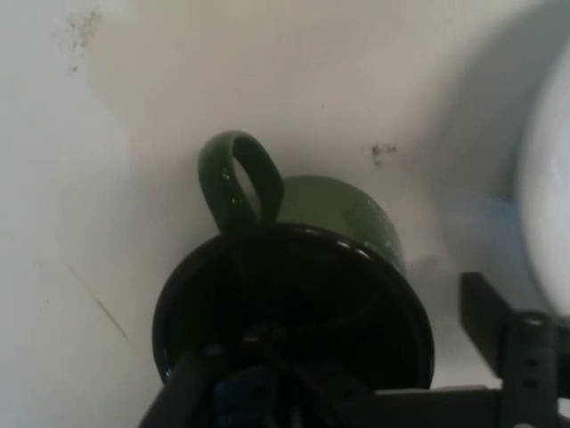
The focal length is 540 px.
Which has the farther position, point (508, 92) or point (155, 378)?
point (155, 378)

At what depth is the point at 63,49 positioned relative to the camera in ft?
0.73

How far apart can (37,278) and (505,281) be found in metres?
0.22

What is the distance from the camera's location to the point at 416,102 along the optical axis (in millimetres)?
213

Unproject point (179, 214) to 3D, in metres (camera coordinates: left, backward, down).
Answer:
(0.048, -0.242, 0.001)

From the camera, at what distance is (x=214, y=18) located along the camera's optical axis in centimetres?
21.1

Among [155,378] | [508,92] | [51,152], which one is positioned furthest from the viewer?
[155,378]

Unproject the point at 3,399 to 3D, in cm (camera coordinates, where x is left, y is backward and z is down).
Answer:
(15.3, -29.4, 10.1)

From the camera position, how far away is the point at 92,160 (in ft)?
0.78

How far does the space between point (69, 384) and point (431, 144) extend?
8.61 inches

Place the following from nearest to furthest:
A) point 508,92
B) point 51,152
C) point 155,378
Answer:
point 508,92
point 51,152
point 155,378

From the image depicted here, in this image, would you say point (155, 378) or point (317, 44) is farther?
point (155, 378)

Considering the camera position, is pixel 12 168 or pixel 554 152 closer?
pixel 554 152

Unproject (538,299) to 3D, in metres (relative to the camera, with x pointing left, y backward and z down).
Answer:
(-0.110, -0.236, 0.037)

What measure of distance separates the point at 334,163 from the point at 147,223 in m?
0.09

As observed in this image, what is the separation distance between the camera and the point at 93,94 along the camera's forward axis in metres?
0.23

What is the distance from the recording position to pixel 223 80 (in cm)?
21.9

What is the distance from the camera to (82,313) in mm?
268

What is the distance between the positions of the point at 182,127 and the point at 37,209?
0.08m

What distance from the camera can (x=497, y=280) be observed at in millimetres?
236

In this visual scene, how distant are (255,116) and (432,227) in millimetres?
89

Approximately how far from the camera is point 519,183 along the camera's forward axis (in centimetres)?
21.8

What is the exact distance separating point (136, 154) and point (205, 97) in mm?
40
